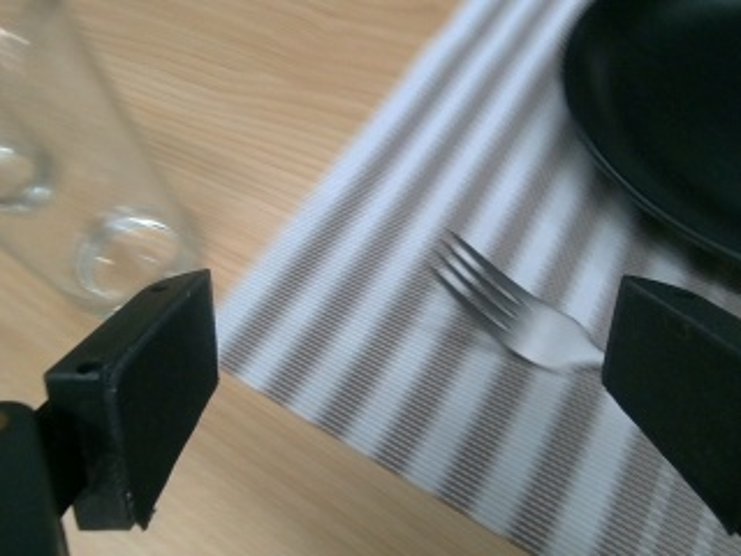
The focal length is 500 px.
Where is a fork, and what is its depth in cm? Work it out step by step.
Pixel: (536, 330)
Edges: (438, 261), (587, 368)
Size in pixels = sqrt((587 - 438)**2 + (368 - 261)**2) = 183 px
Actual size ~ 6.8 cm
Distance from the camera = focal length * actual size / size in pixels = 500 * 6.8 / 183 = 18.6 cm
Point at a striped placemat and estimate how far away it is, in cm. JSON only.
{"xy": [353, 341], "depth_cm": 19.0}
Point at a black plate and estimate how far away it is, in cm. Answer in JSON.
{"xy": [707, 82], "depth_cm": 23.8}
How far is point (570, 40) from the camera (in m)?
0.229
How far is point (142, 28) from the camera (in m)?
0.332
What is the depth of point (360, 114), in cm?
26.0
